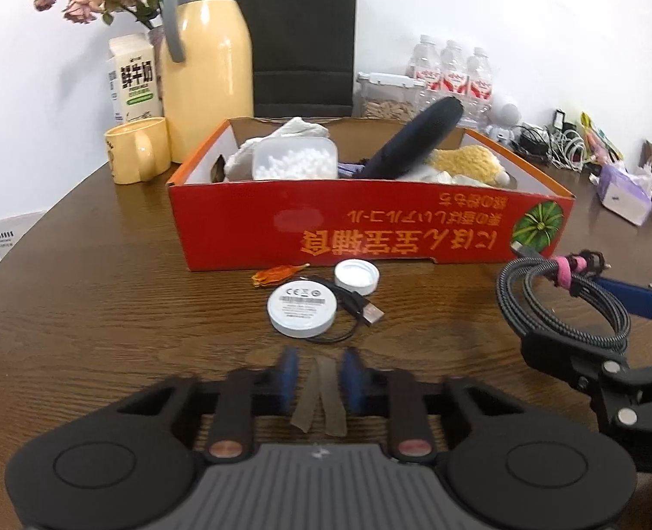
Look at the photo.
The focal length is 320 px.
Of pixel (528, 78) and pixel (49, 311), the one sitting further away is pixel (528, 78).
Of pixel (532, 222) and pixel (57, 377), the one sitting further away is pixel (532, 222).
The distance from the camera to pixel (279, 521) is 3.9 cm.
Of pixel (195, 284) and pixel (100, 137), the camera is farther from pixel (100, 137).
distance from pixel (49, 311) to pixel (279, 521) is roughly 25.8 cm
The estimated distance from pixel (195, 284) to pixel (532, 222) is 27.0 cm.
